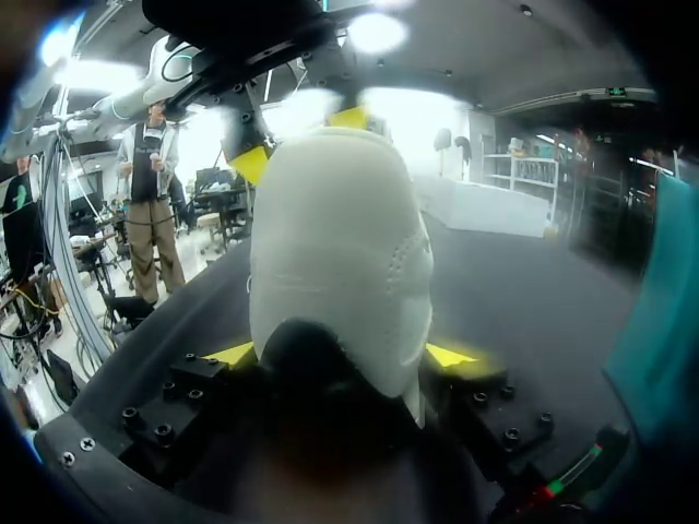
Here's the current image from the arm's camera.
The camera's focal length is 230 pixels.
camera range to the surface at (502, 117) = 3.53 m
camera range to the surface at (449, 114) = 3.91 m
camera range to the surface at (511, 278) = 0.23 m
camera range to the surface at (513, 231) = 0.43 m
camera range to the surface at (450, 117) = 3.93 m
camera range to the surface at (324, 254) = 0.07 m
